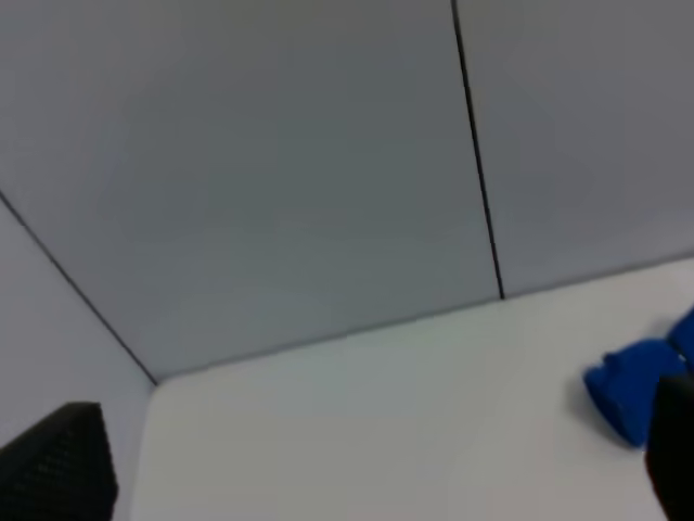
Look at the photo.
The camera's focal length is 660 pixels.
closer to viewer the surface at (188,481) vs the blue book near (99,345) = can't see any blue book
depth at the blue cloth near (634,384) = 54.6 centimeters
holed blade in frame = false
